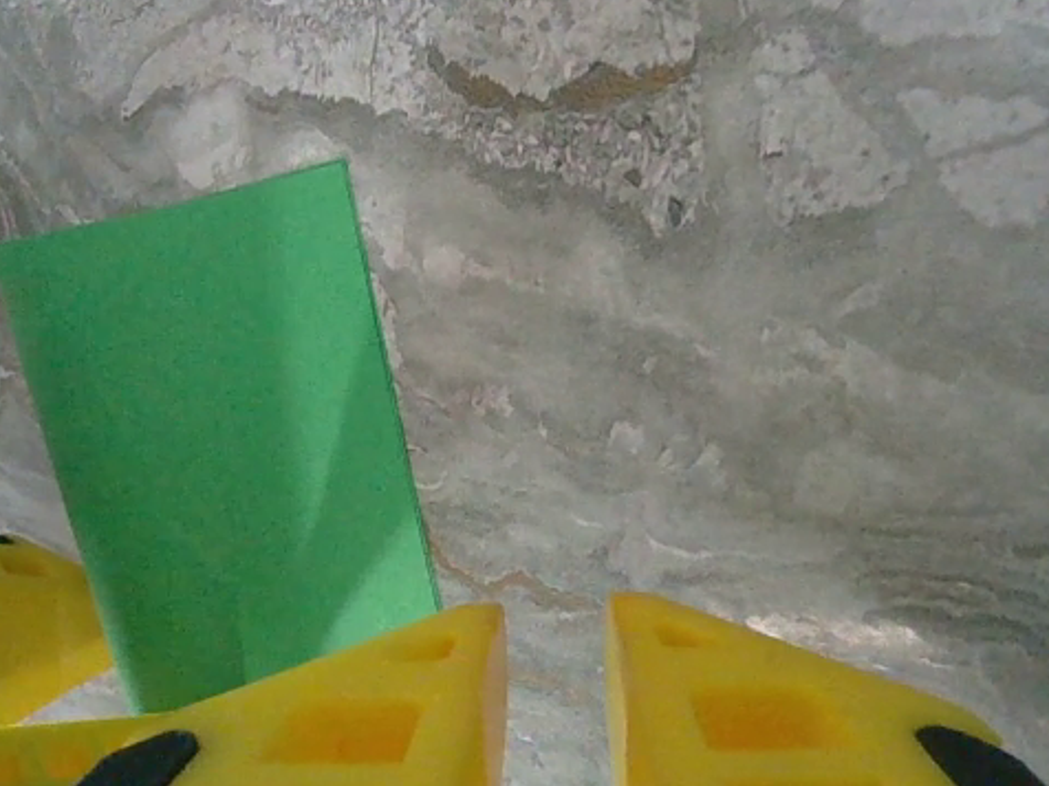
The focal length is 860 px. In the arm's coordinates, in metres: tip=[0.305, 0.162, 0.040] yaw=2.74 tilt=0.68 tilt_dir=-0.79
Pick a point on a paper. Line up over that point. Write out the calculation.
Paper: pixel (214, 448)
Spot straight below the gripper: (669, 552)
Offset right in the image ≈ -0.098 m
Offset up in the image ≈ -0.004 m
Image right, in the arm's axes = (cos(yaw), sin(yaw)) = (cos(2.74), sin(2.74)) = (-0.920, 0.391)
Image up, in the arm's axes = (-sin(yaw), cos(yaw)) = (-0.391, -0.920)
Move = offset right × image right + offset up × image up = -0.098 × (-0.920, 0.391) + (-0.004) × (-0.391, -0.920) = (0.092, -0.035) m
Goal = tip + move = (0.305, 0.162) + (0.092, -0.035) = (0.397, 0.127) m
Distance to move = √(0.092² + (-0.035)²) = 0.098 m
Lined up to begin with (within 0.02 m)? 0.098 ≥ 0.02, so no
